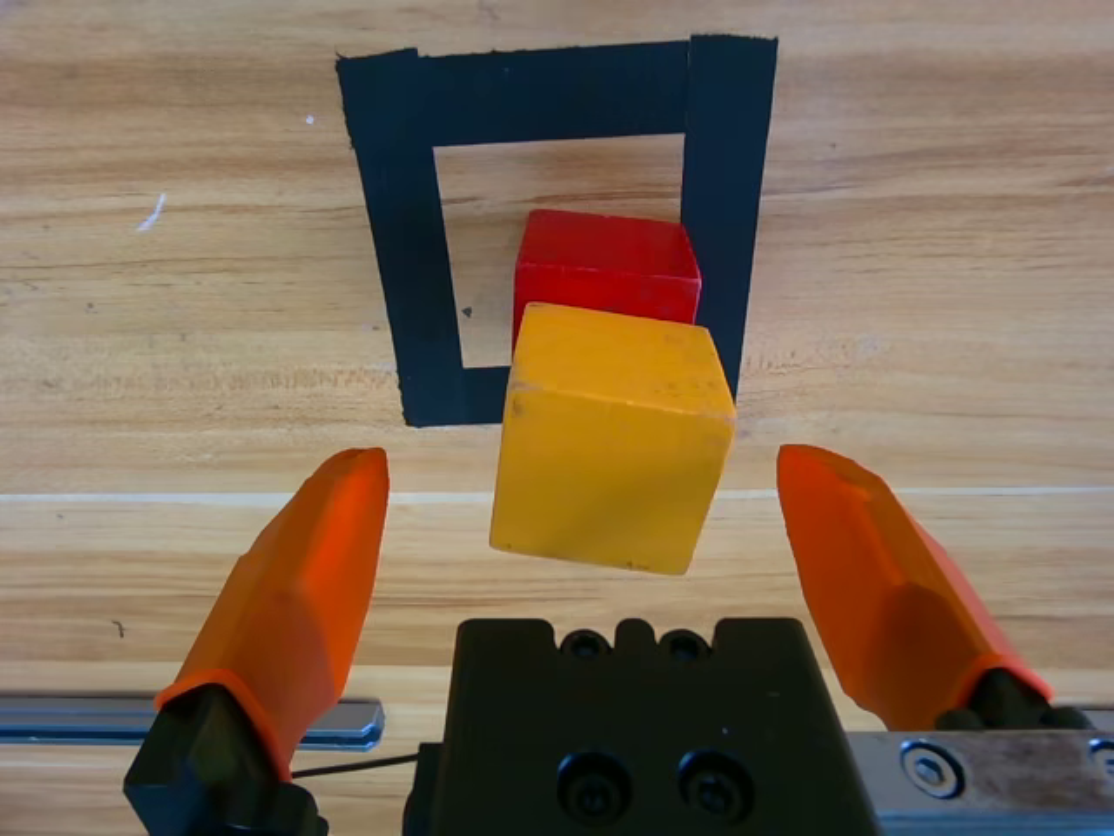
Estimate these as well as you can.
[request] Estimate depth: the red cube seen at (601, 262). (in mm)
[reply] around 149 mm
[request] i need the depth for the small matte yellow cube seen at (620, 408)
(in mm)
[reply] around 117 mm
[request] Can you estimate how wide the small matte yellow cube seen at (620, 408) actually is in mm?
[reply] around 39 mm
